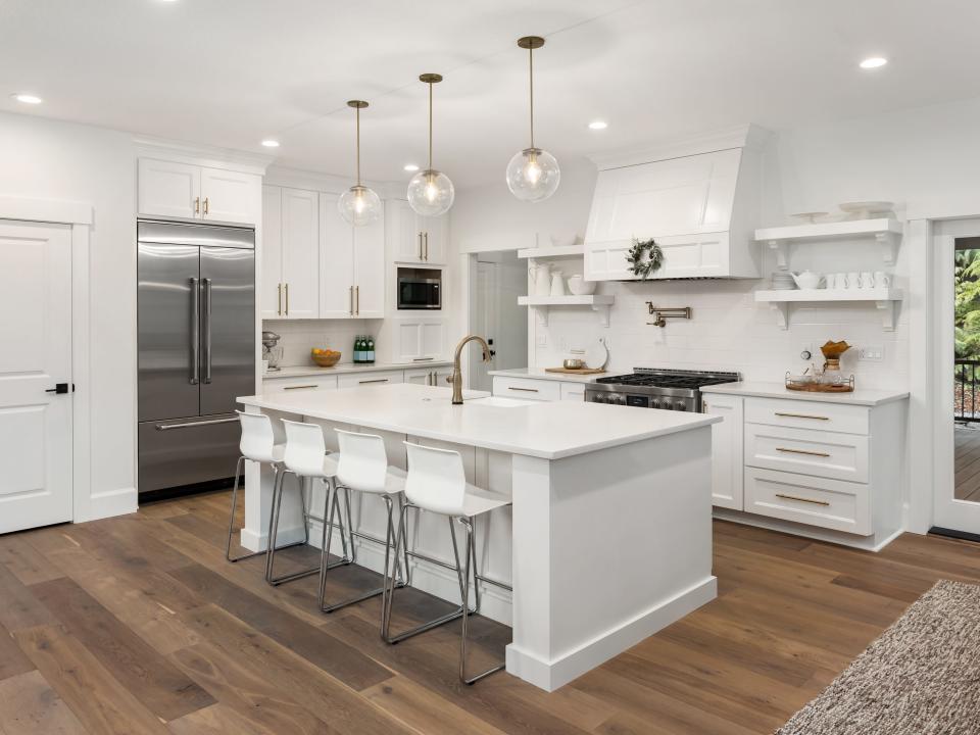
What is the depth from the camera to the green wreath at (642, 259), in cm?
532.0
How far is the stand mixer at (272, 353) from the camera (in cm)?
642.2
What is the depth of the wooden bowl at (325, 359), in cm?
667.2
